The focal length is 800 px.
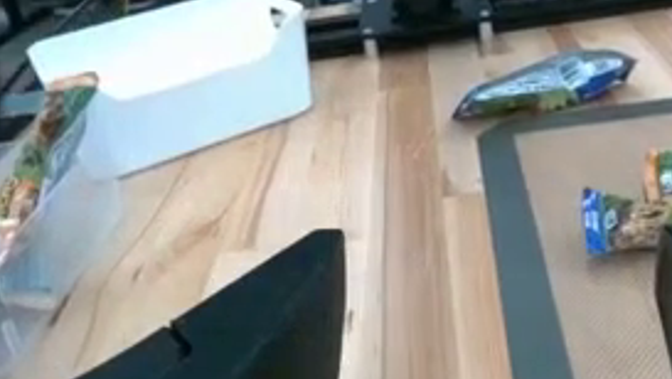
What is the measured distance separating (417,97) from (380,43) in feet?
0.425

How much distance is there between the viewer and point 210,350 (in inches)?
2.90

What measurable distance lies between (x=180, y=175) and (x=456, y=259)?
24.2 cm

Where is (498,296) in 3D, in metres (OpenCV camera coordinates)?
(0.079, 0.051, 0.383)

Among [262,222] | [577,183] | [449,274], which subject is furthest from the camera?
[262,222]

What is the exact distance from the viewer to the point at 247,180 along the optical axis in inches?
21.73

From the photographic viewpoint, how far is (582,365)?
13.02 inches

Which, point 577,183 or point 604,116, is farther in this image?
point 604,116

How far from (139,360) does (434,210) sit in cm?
40.0

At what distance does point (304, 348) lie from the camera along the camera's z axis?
87 millimetres

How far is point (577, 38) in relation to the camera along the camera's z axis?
0.669m

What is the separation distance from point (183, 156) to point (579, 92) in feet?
0.965

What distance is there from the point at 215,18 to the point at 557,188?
36.9cm

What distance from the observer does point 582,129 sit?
51.5cm

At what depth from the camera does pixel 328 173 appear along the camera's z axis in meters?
0.538

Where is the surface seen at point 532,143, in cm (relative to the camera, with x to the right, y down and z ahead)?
(13.0, -3.0, 51.2)

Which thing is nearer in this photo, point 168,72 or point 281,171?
point 281,171

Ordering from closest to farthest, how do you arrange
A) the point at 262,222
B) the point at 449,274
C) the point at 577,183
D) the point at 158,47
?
the point at 449,274, the point at 577,183, the point at 262,222, the point at 158,47

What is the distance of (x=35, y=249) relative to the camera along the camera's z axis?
0.451 meters

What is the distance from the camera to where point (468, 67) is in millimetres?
659

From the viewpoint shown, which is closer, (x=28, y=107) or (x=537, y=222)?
(x=537, y=222)

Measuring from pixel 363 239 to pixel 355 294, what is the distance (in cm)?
5.1

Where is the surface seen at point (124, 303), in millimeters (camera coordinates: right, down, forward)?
(-111, 60, 450)
